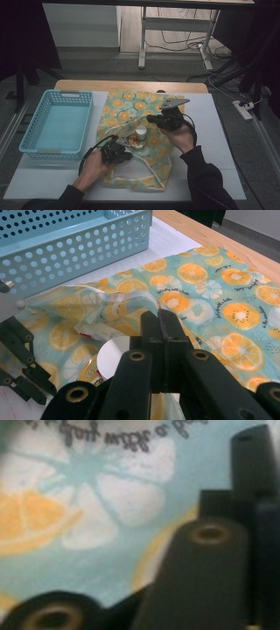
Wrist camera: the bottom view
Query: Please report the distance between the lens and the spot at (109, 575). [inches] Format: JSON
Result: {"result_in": 4.2}
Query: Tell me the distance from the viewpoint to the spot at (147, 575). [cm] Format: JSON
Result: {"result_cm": 10.5}
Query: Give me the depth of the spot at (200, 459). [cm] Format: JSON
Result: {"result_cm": 11.0}
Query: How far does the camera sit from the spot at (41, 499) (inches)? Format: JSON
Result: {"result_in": 4.4}
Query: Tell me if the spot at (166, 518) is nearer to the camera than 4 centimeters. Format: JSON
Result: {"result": false}
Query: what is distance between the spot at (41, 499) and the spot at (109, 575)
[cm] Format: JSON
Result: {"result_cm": 2.4}
